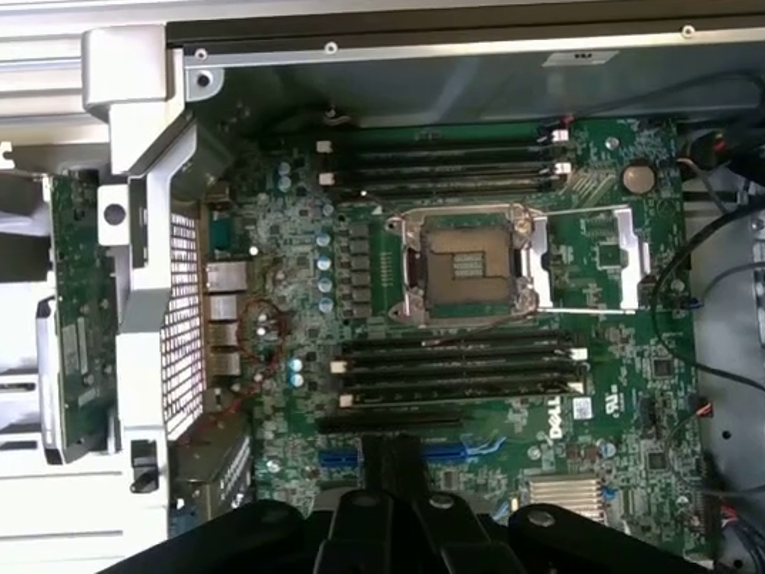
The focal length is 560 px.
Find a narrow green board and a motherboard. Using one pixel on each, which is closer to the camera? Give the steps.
Narrow green board: pixel (70, 319), depth ≈ 30.6 cm
Motherboard: pixel (458, 277), depth ≈ 35.7 cm
Depths: 30.6 < 35.7
Answer: narrow green board
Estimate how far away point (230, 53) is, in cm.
21.4
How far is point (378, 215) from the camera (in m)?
0.361
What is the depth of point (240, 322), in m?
0.347
